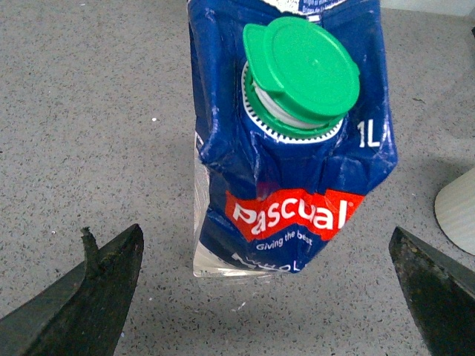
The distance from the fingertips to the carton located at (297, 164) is 2.9 cm.
